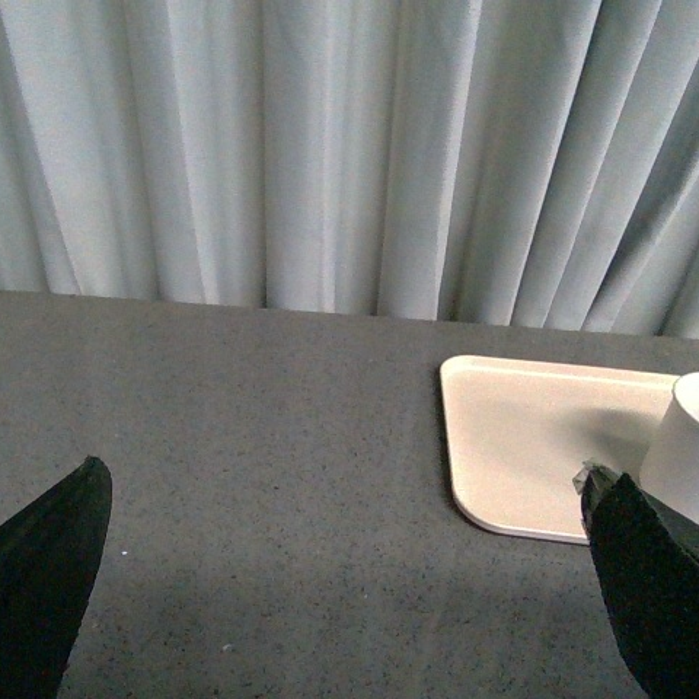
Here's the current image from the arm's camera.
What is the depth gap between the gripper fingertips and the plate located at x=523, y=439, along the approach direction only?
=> Something like 317 millimeters.
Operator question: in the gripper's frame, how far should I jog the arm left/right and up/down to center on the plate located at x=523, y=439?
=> The gripper should go 192 millimeters right and 239 millimeters down.
